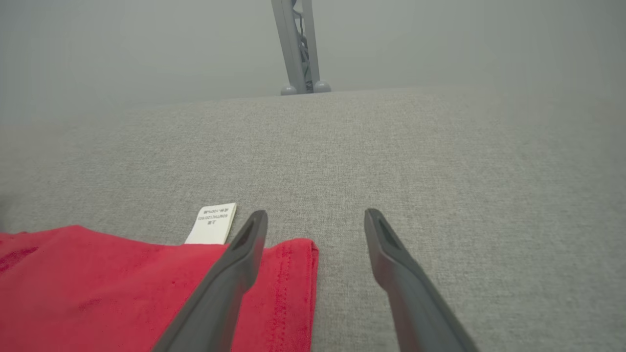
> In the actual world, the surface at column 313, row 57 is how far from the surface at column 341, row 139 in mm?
Roughly 384 millimetres.
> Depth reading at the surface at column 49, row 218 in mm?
Roughly 174 millimetres.
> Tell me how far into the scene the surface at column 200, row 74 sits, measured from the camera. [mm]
533 millimetres or so.
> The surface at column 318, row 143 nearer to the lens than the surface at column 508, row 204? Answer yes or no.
no
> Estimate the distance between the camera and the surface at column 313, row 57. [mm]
About 495 millimetres from the camera.
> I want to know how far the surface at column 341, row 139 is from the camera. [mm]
The surface at column 341, row 139 sits about 194 millimetres away.
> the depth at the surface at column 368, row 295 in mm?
112 millimetres.
